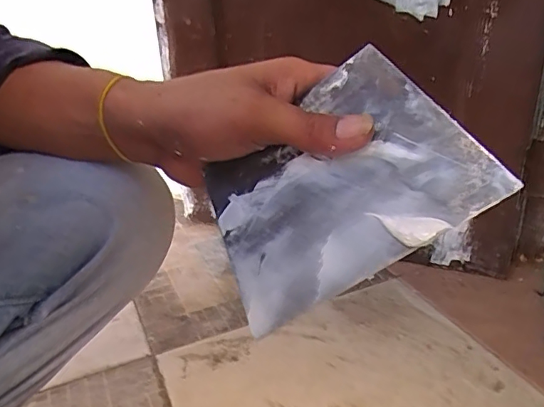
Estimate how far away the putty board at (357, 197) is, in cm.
26.4
